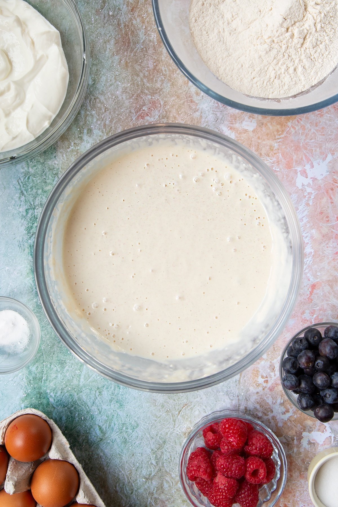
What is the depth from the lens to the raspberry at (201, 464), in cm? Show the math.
Opposite edges: (202, 447), (203, 478)
Actual span parallel to the image plane ≈ 2.7 cm
Span in pixels = √((203 - 202)² + (478 - 447)²) = 31 px
Focal length ≈ 790 px
Depth = focal length · actual span / span in pixels = 790 · 2.7 / 31 = 68.8 cm
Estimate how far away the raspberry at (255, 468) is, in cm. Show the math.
Opposite edges: (255, 456), (255, 483)
Actual span parallel to the image plane ≈ 2.4 cm
Span in pixels = 483 - 456 = 27 px
Depth = focal length · actual span / span in pixels = 790 · 2.4 / 27 = 70.2 cm
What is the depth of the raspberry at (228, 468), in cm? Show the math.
Opposite edges: (216, 466), (245, 466)
Actual span parallel to the image plane ≈ 2.5 cm
Span in pixels = 245 - 216 = 29 px
Depth = focal length · actual span / span in pixels = 790 · 2.5 / 29 = 68.1 cm
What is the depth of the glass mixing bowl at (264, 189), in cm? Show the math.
Opposite edges: (33, 256), (302, 256)
Actual span parallel to the image plane ≈ 24.1 cm
Span in pixels = 302 - 33 = 269 px
Depth = focal length · actual span / span in pixels = 790 · 24.1 / 269 = 70.8 cm
